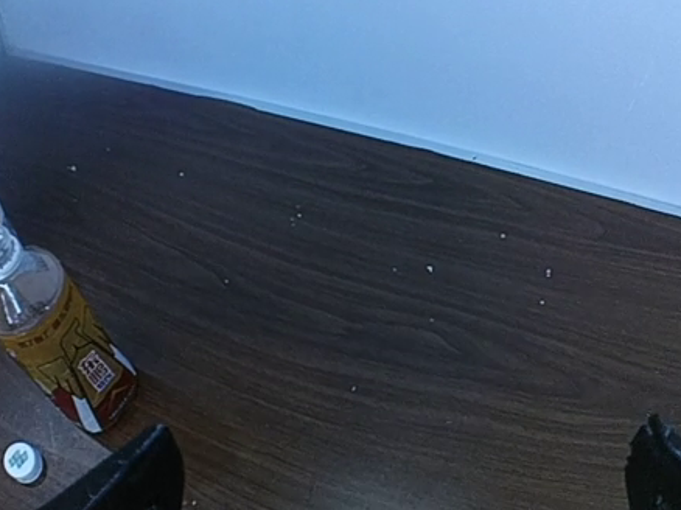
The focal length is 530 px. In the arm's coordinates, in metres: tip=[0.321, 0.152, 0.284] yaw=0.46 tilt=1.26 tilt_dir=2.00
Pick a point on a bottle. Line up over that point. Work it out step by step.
Bottle: at (28, 302)
Going straight down, the gripper lands: below the image
Gap right in the image ≈ -0.200 m
Gap up in the image ≈ 0.105 m
Image right, in the arm's axes = (cos(yaw), sin(yaw)) = (cos(0.46), sin(0.46)) = (0.896, 0.444)
Image up, in the arm's axes = (-sin(yaw), cos(yaw)) = (-0.444, 0.896)
Move = gap right · image right + gap up · image up = -0.200 · (0.896, 0.444) + 0.105 · (-0.444, 0.896) = (-0.226, 0.005) m
New position = tip + move = (0.321, 0.152) + (-0.226, 0.005) = (0.095, 0.157) m
Length of the move = √((-0.226)² + 0.005²) = 0.226 m
Lined up to begin with (within 0.02 m)? 0.226 ≥ 0.02, so no
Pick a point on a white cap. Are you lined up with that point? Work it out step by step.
White cap: at (22, 459)
Going straight down, the gripper lands: below the image
Gap right in the image ≈ -0.264 m
Gap up in the image ≈ 0.047 m
Image right, in the arm's axes = (cos(yaw), sin(yaw)) = (cos(0.46), sin(0.46)) = (0.896, 0.444)
Image up, in the arm's axes = (-sin(yaw), cos(yaw)) = (-0.444, 0.896)
Move = gap right · image right + gap up · image up = -0.264 · (0.896, 0.444) + 0.047 · (-0.444, 0.896) = (-0.257, -0.075) m
New position = tip + move = (0.321, 0.152) + (-0.257, -0.075) = (0.064, 0.077) m
Length of the move = √((-0.257)² + (-0.075)²) = 0.268 m
Lined up (within 0.02 m)? 0.268 ≥ 0.02, so no
